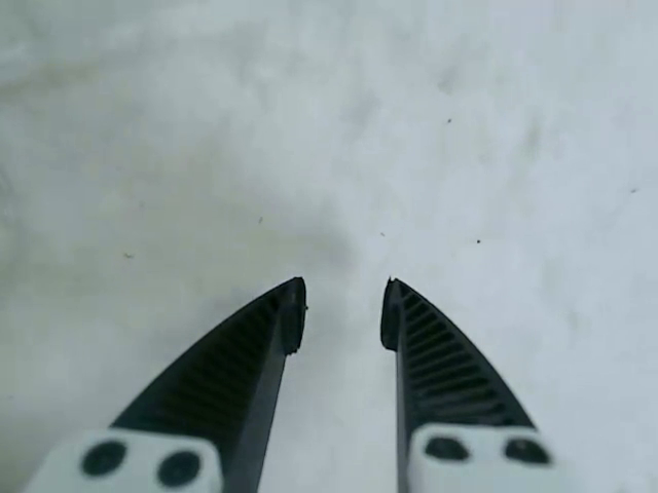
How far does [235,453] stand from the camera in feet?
0.267

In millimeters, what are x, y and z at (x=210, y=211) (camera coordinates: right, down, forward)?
(-43, -12, 156)

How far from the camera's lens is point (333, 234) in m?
0.164

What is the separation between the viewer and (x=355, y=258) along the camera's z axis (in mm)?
166

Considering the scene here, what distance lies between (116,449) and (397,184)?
0.397 ft

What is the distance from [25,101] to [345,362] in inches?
5.32

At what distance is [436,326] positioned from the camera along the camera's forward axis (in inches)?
4.60

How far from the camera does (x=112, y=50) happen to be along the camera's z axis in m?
0.146

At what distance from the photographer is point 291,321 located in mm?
130

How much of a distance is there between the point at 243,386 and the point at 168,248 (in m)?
0.074

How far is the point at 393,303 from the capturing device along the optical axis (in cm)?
12.9

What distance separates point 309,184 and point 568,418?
139 mm

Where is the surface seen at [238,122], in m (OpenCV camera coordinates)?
(-0.033, -0.041, 0.154)

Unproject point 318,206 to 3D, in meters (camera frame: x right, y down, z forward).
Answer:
(-0.007, -0.014, 0.162)

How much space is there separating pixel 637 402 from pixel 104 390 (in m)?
0.205

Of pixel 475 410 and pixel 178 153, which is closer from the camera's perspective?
pixel 475 410

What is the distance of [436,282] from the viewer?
0.173 metres

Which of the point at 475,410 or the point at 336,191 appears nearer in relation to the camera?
the point at 475,410

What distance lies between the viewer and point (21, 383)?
0.498 ft

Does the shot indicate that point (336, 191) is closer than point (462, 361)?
No

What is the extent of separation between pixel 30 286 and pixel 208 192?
0.209 ft
